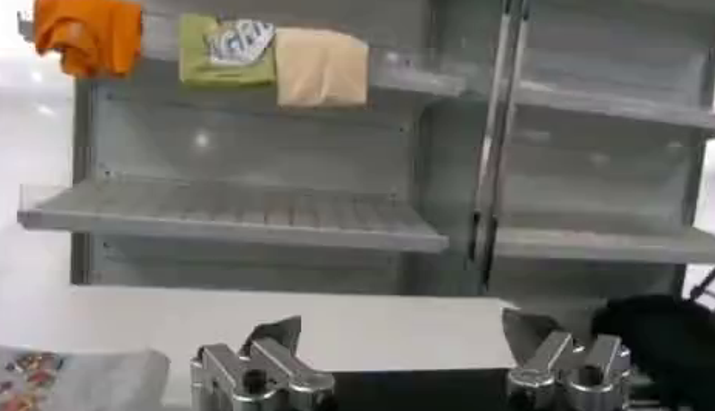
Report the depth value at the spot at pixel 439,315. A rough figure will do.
59cm
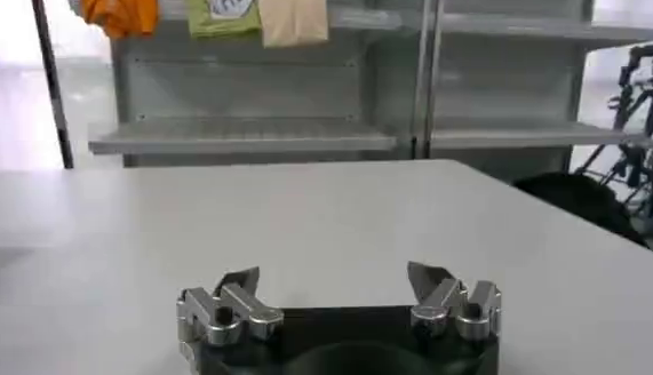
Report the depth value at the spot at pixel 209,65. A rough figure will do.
142cm
